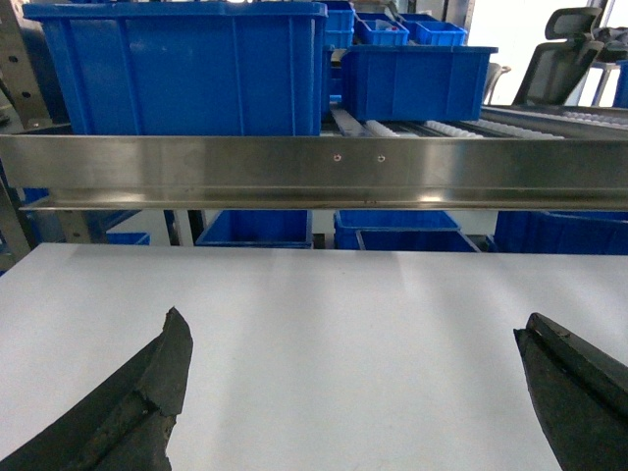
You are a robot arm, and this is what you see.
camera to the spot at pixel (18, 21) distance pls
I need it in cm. 54.7
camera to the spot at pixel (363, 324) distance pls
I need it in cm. 47.7
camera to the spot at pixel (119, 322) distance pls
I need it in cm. 47.7
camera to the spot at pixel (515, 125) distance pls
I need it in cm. 96.2
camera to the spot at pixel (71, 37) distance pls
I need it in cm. 46.9
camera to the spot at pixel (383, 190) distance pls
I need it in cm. 54.3
